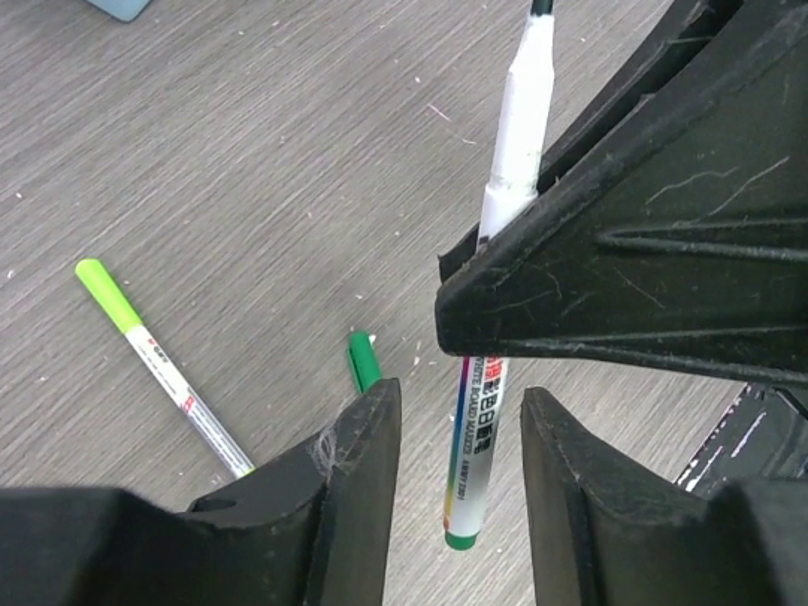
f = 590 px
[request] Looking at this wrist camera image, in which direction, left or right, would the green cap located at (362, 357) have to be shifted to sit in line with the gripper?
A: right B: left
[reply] A
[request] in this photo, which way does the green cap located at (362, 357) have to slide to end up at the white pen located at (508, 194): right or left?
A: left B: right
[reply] B
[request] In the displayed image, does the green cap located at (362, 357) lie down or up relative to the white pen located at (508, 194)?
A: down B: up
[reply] A
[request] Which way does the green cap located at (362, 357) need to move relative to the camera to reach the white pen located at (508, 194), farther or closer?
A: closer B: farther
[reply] A
